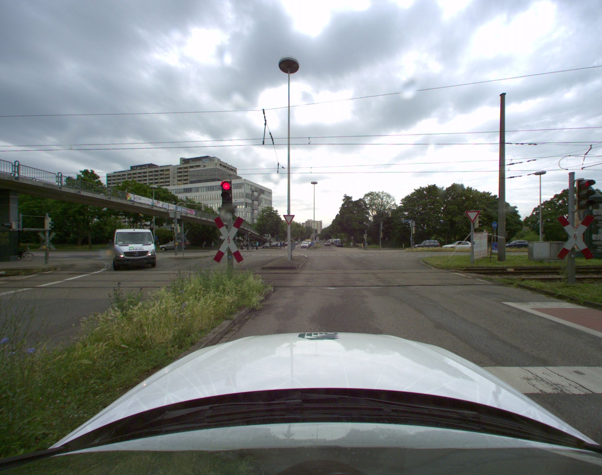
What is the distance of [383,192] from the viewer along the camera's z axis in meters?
65.1

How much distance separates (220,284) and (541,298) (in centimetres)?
822

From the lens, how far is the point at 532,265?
13688mm

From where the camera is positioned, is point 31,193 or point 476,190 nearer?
point 31,193

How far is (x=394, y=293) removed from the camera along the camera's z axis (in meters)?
6.76

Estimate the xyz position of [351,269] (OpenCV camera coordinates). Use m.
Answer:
(2.80, 1.74, 13.15)

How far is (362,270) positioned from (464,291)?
19.2 ft

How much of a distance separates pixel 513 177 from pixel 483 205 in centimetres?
4219

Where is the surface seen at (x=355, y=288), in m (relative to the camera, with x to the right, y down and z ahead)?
(1.78, 1.62, 7.74)

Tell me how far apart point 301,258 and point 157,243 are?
971 centimetres

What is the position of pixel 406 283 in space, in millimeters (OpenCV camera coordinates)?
(3803, 1628, 8491)

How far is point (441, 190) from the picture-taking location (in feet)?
168

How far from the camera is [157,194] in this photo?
183 feet

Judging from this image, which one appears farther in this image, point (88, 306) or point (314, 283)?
point (314, 283)

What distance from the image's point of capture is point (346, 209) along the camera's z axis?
66464 mm

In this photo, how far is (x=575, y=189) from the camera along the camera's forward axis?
47670 millimetres

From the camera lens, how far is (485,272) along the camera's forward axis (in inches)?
449

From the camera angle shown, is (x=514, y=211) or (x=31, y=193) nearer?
(x=31, y=193)

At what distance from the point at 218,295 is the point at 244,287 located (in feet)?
3.62

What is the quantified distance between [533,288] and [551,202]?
68.0 meters

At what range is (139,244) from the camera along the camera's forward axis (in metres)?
15.0

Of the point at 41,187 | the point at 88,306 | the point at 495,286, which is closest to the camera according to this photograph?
the point at 88,306

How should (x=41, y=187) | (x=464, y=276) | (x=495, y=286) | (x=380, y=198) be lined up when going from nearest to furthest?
(x=495, y=286) → (x=464, y=276) → (x=41, y=187) → (x=380, y=198)
